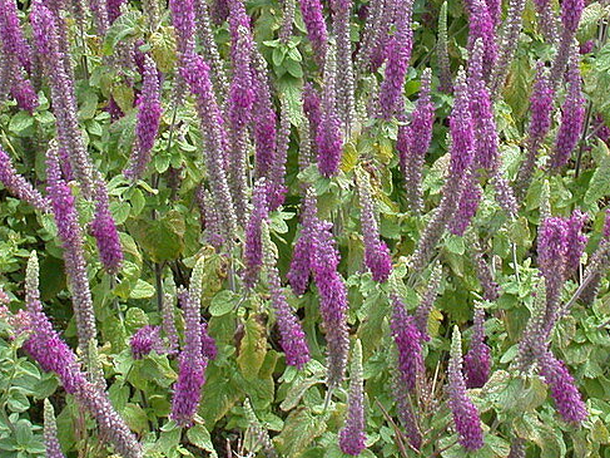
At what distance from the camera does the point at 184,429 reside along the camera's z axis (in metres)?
2.72

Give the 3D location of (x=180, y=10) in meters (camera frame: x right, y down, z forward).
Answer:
(-0.24, -0.42, 2.58)

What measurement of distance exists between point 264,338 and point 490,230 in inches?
18.8

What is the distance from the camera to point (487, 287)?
94.8 inches

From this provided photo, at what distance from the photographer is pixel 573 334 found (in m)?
2.33

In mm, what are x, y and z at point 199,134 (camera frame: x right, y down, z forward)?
(-206, -185, 2625)

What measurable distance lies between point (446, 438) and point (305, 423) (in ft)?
0.81

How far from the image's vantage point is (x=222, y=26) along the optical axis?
3022 mm

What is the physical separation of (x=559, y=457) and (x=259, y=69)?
3.04 ft

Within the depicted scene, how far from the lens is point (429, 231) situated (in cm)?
232

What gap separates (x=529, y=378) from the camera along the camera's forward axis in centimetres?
214

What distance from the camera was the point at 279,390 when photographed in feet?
7.68

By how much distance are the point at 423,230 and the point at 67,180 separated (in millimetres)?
694

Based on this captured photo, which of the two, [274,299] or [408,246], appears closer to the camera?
[274,299]

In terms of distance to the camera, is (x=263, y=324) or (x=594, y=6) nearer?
(x=263, y=324)

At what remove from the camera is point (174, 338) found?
2.36 m

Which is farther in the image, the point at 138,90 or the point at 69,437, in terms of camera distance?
the point at 138,90

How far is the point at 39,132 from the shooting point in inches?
108

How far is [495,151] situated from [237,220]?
1.58 ft

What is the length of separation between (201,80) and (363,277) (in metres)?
0.45

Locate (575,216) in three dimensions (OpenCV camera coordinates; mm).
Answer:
(459, -21, 2239)
